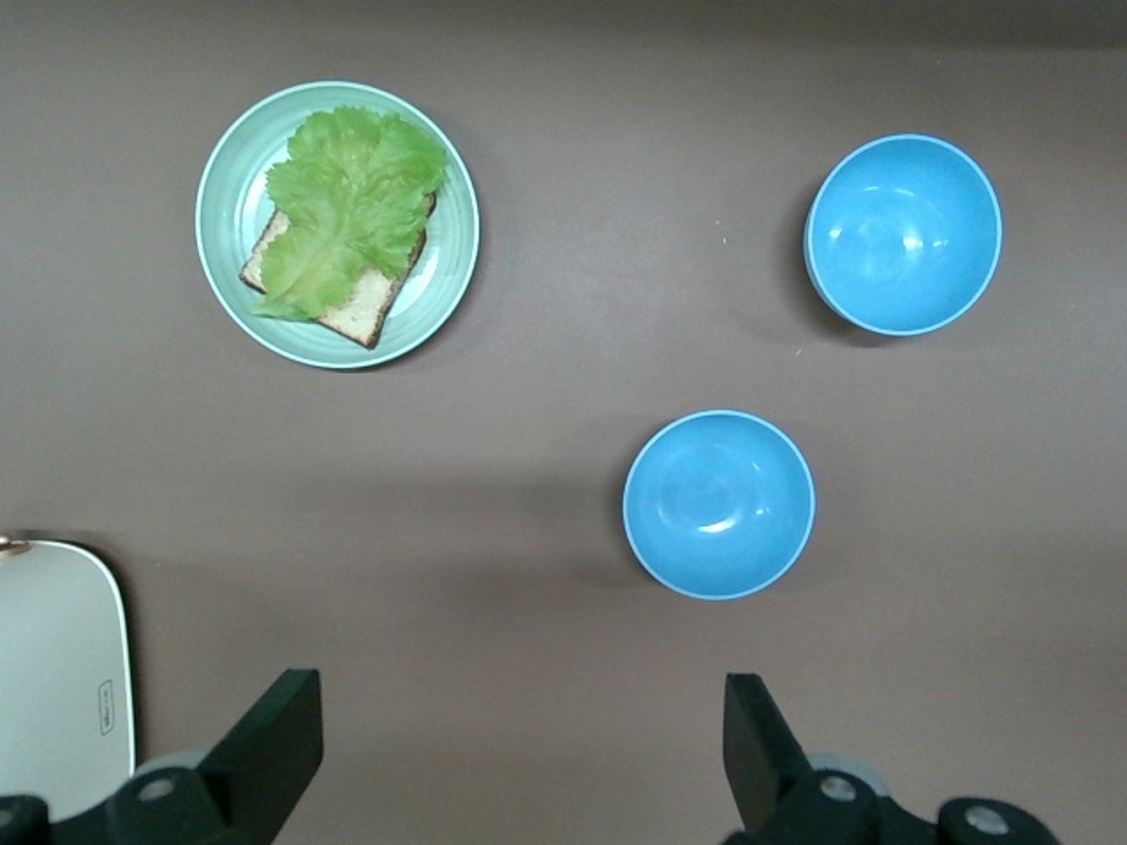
Which of the image's two halves, left or right, should you print if you want the part of the green plate seen at <226, 247> out of the print? right
Panning which way, right or left, would carry the green plate seen at <226, 247> out of view before it ever reaches the centre? right
In a 1x2 grid whose cells are indexed by decreasing x, which cell contains the brighter blue bowl seen at <904, 233>, column 0 or column 1? column 0
